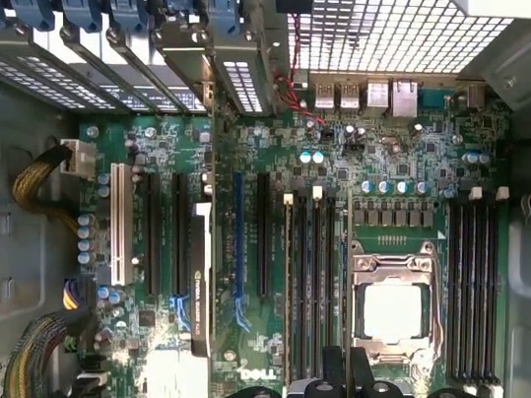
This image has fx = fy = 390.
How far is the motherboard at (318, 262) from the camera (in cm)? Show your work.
Physical span ~ 30.8 cm
Edge pixels: (95, 281), (507, 247)
Apparent span = sqrt((507 - 95)**2 + (281 - 247)**2) = 413 px
Depth = focal length * physical span / apparent span = 390 * 30.8 / 413 = 29.1 cm
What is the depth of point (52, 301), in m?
0.263
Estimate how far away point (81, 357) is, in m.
0.280
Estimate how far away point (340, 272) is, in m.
0.291
